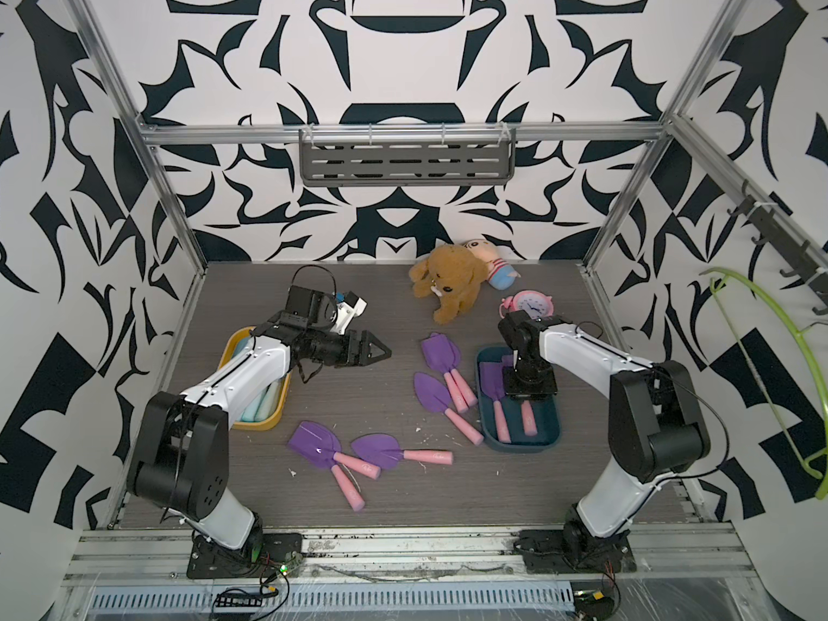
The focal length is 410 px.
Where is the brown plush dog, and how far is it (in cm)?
(453, 275), 97.0 cm
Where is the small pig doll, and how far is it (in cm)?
(502, 275), 111.9 cm
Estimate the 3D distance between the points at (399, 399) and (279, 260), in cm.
58.4
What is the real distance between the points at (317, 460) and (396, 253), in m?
0.64
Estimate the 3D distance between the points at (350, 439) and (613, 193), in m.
0.92
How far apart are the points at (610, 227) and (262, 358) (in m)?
1.03
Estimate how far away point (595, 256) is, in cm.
122.7
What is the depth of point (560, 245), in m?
1.23
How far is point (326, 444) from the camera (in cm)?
88.6
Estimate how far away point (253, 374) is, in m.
0.55
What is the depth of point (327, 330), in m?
0.78
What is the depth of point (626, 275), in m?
1.10
